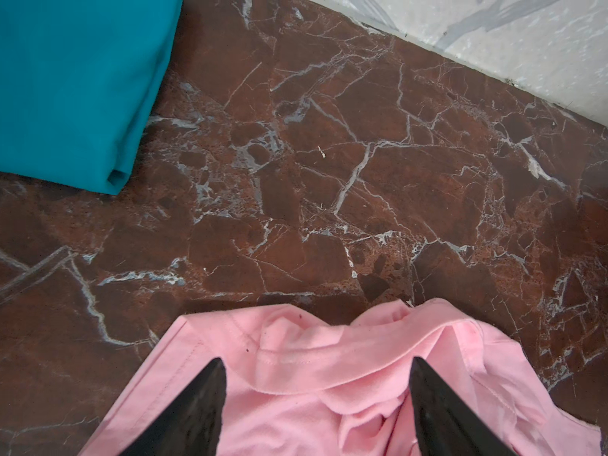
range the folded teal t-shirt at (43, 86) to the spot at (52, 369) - 17.5 cm.
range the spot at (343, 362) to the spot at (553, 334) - 27.1 cm.
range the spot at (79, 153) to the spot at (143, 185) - 4.1 cm.
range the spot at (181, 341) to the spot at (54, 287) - 9.1 cm.
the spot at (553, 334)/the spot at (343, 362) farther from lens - The spot at (553, 334).
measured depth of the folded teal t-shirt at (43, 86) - 17.8 cm.
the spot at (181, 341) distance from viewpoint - 19.3 cm.
